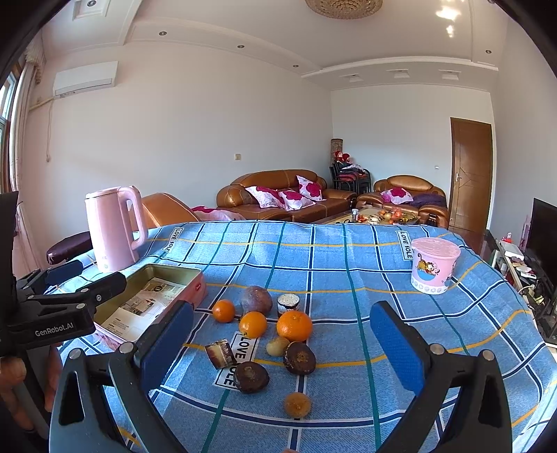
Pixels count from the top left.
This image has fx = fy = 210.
z offset the pink rectangular tin at x=164, y=270 from the largest at x=294, y=326 (centimeters): 14.1
viewer distance to the pink lidded cup at x=433, y=265 (centimeters): 30.2
point x=120, y=131 depth (from camera) (centimeters): 160.7
farther from lens, point x=251, y=227 or the dark purple round fruit at x=256, y=300: point x=251, y=227
measured distance the dark purple round fruit at x=256, y=300 to the largest at x=294, y=326 (centimeters): 7.0
farther-by point x=359, y=123 vs point x=295, y=303 (centimeters): 349.2
depth at point x=425, y=109 (centimeters): 277.9
